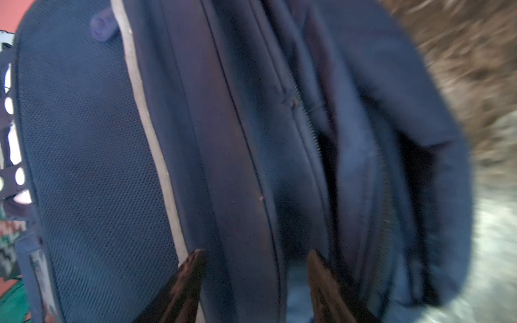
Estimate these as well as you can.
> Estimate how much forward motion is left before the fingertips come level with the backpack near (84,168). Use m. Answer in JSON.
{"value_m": 0.037}
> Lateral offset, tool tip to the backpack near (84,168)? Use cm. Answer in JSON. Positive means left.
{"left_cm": 10.7}
